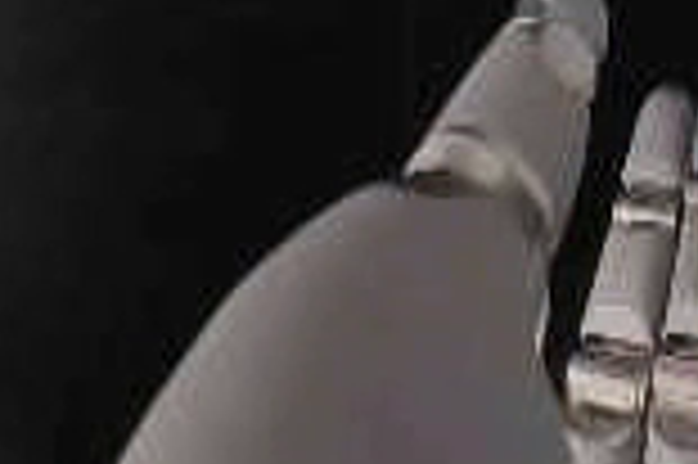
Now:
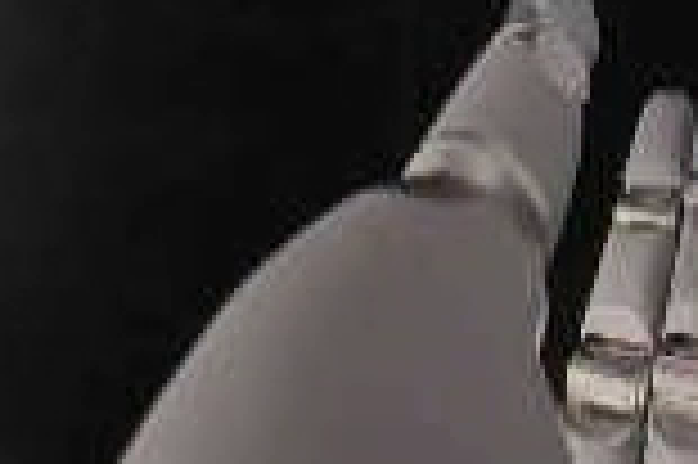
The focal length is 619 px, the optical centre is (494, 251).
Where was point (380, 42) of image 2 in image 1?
[386, 27]
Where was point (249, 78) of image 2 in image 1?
[253, 65]
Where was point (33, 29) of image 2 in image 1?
[36, 18]
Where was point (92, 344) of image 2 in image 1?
[95, 336]
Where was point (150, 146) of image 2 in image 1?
[153, 135]
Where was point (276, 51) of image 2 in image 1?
[280, 37]
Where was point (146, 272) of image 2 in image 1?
[149, 263]
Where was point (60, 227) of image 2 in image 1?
[63, 218]
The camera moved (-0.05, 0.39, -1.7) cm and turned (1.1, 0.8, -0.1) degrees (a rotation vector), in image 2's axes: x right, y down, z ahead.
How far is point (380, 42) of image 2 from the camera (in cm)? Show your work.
Same point in image 1: (386, 27)
Lens distortion: too large to triangulate
Estimated depth ≈ 78.9 cm
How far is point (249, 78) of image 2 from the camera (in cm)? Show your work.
Same point in image 1: (253, 65)
Lens distortion: too large to triangulate
Estimated depth ≈ 83.3 cm
